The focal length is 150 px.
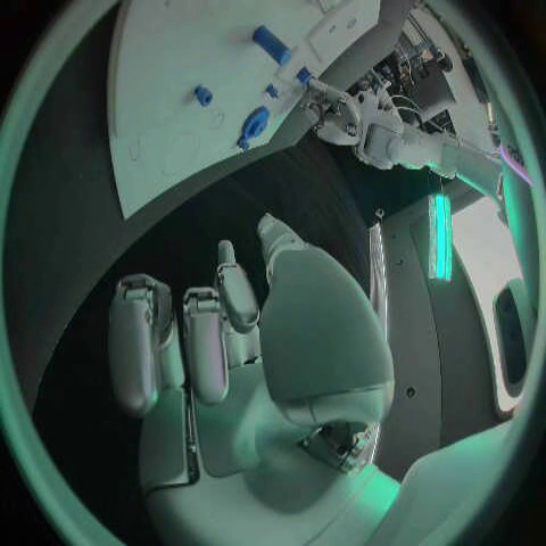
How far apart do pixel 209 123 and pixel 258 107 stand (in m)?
0.107

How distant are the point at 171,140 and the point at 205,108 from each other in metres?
0.050

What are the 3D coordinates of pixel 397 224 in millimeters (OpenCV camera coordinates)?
(2396, -714, 2206)

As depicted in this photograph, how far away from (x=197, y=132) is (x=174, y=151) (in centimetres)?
3.6

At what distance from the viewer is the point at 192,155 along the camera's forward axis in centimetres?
18.6

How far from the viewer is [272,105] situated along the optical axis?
23.2cm

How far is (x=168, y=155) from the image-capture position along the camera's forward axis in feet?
0.475

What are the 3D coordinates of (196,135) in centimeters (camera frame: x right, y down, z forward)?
(-9.6, -14.5, 15.9)

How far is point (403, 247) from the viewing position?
192.8 cm

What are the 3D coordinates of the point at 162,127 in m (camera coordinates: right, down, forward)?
(-0.107, -0.116, 0.105)

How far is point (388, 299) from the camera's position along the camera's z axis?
1799 millimetres

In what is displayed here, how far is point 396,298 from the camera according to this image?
1.695 m

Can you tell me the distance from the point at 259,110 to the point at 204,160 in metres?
0.122

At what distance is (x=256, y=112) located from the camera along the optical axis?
0.212 metres

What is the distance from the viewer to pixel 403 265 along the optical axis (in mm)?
1803

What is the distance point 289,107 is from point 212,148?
8.73 inches

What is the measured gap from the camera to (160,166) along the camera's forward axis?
0.482 ft
